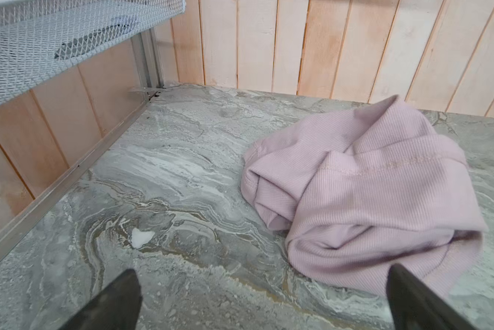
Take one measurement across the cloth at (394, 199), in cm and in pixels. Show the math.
Real size: about 14.4 cm
Edge pixels: (288, 232), (468, 177)
Apparent size = sqrt((468 - 288)^2 + (232 - 177)^2) = 188 px
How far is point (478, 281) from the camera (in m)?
0.212
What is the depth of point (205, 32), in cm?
45.6
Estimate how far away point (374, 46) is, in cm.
43.0
